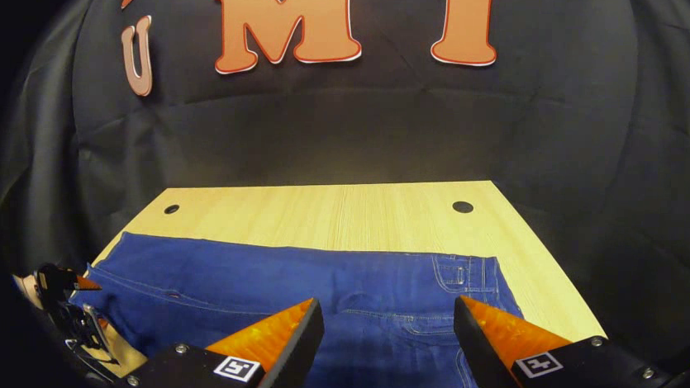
Input: What's the distance to the light wooden table @ <364, 215> from the camera position? A rough figure will do.
Output: 629 millimeters
